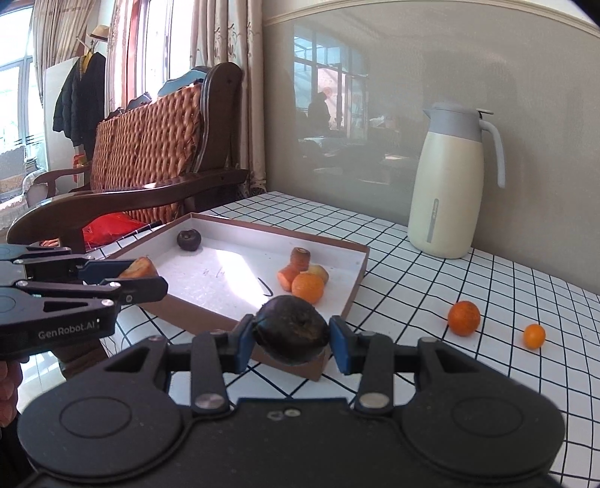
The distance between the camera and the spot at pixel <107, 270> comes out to 18.2 cm.
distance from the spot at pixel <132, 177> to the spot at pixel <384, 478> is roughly 124.2 cm
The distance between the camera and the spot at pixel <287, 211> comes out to 64.0 cm.
